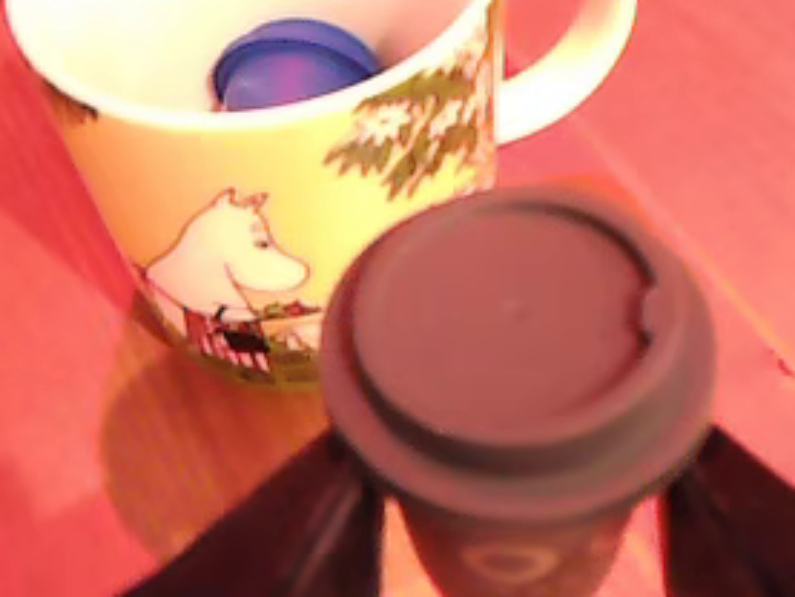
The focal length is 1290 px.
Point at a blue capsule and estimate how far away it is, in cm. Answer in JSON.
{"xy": [291, 61], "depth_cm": 25.4}
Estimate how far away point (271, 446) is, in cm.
23.9
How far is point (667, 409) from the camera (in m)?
0.098
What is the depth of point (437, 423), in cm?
9.3
